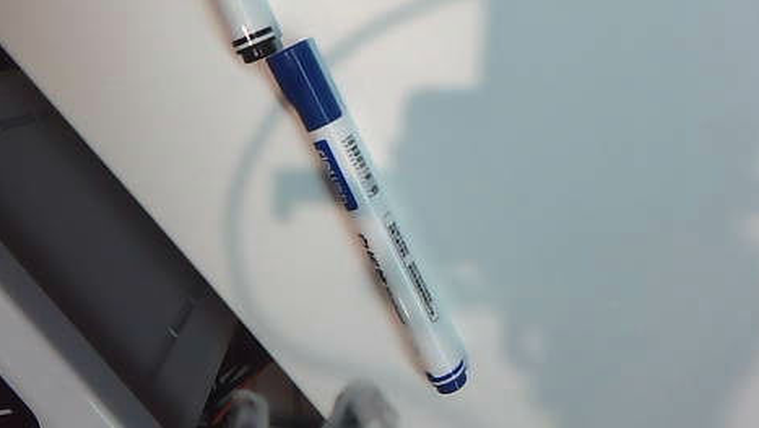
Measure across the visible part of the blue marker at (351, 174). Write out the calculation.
True size ≈ 14.7 cm
Endpoints: (288, 48), (458, 388)
Size in the image = √((458 - 288)² + (388 - 48)²) = 380 px
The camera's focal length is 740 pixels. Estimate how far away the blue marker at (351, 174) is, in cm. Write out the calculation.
Depth = focal length · true size / size in the image = 740 · 14.7 / 380 = 28.6 cm
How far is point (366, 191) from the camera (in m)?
0.270
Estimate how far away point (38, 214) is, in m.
0.537
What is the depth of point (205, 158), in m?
0.286
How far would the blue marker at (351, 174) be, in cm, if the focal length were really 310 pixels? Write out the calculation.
Depth = focal length · true size / size in the image = 310 · 14.7 / 380 = 12.0 cm
